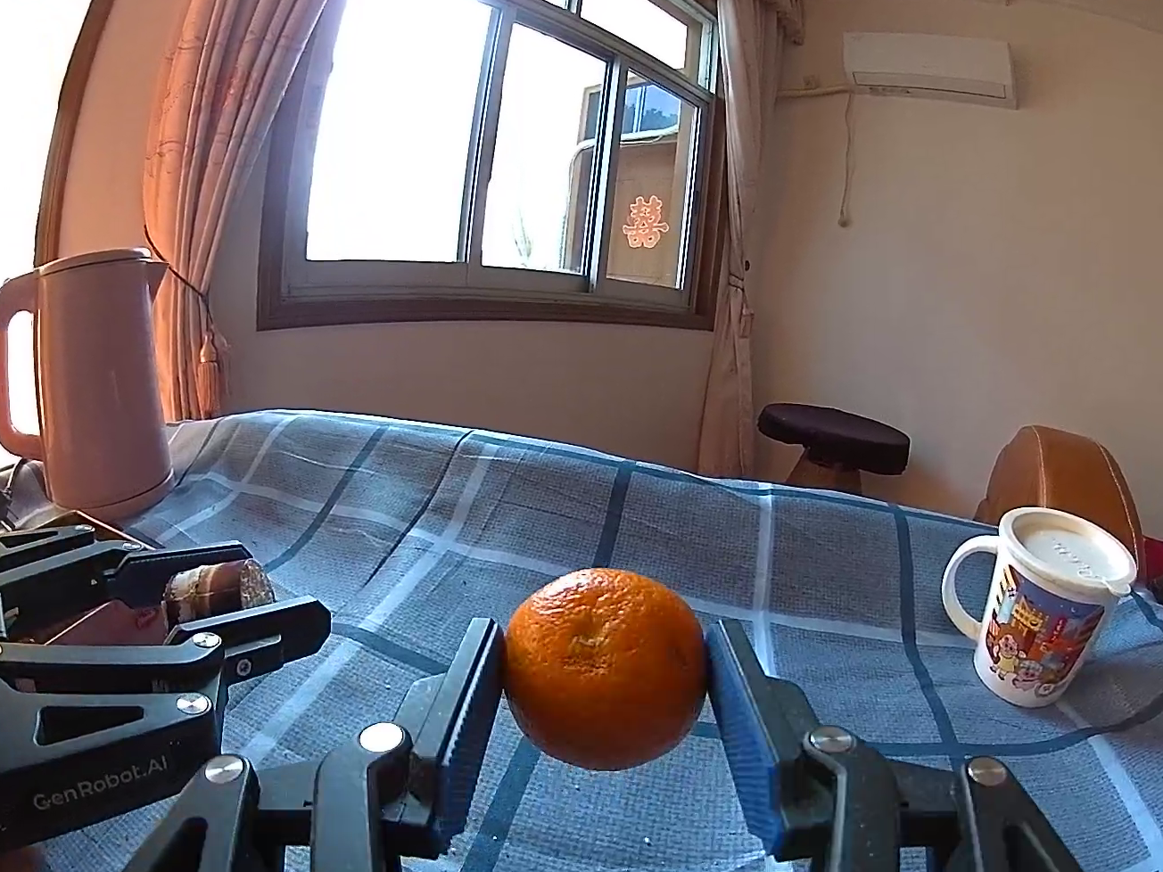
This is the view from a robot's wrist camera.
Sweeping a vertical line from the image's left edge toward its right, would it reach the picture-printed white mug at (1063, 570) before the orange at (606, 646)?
no

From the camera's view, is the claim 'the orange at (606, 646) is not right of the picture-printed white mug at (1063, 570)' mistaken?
no

